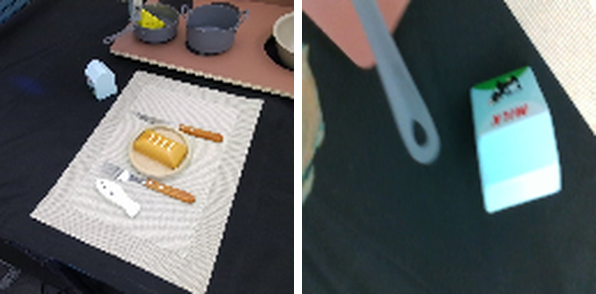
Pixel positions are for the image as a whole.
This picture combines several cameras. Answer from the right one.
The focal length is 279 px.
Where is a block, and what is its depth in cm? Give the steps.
Position in the image: (514, 143)
Endpoints: (478, 145), (553, 132)
Size in the image = sqrt((553 - 478)^2 + (145 - 132)^2) = 76 px
True size ≈ 5.1 cm
Distance from the camera = focal length * true size / size in the image = 279 * 5.1 / 76 = 18.7 cm
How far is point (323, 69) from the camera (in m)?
0.21
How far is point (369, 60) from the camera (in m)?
0.20
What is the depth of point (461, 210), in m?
0.26
